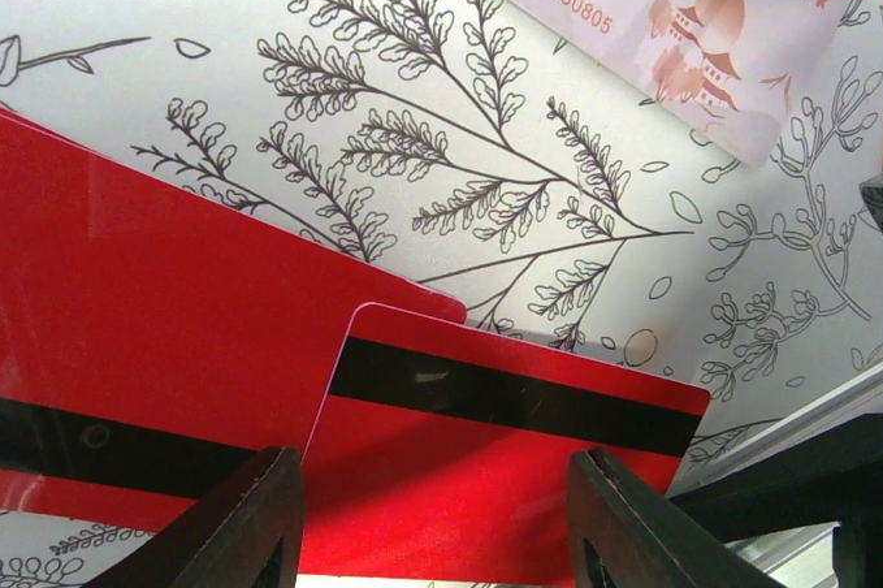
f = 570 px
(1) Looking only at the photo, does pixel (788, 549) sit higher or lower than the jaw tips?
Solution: lower
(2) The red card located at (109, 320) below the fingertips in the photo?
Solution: no
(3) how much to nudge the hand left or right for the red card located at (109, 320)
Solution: 47 millimeters to the left
